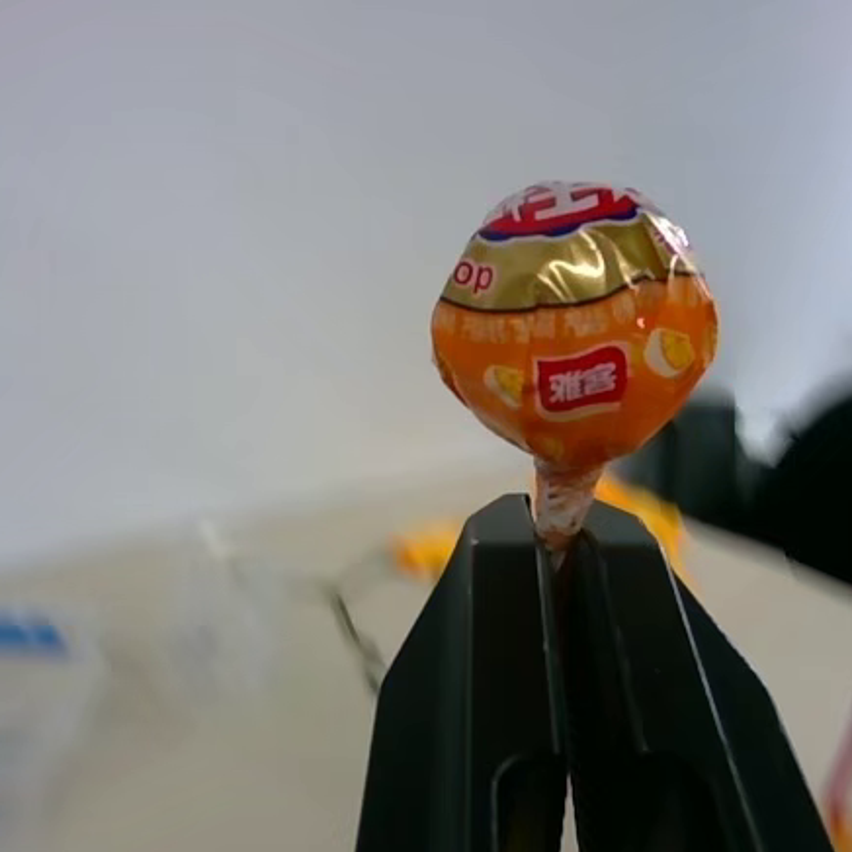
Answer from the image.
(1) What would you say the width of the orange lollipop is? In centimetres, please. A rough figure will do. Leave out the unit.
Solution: 3
